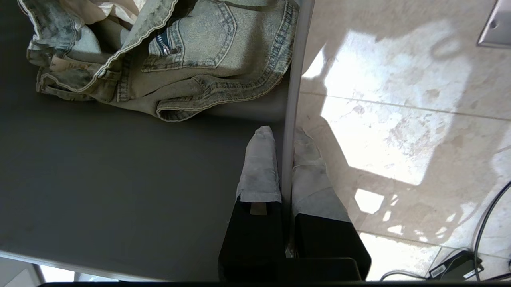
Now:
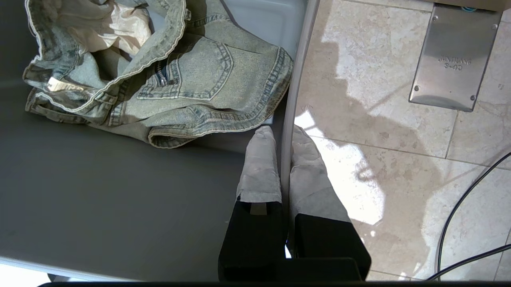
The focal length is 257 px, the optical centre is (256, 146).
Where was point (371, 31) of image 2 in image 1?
out of view
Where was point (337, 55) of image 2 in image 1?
out of view
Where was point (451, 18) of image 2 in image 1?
out of view
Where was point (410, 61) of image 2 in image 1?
out of view
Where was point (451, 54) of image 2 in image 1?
out of view
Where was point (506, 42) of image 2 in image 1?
out of view
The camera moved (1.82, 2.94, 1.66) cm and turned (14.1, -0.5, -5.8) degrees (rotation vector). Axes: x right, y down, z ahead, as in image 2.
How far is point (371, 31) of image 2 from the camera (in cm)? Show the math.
In image 1: out of view, so can't triangulate
Depth ≈ 58.2 cm
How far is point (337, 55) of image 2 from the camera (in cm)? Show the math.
In image 1: out of view, so can't triangulate
Depth ≈ 59.9 cm
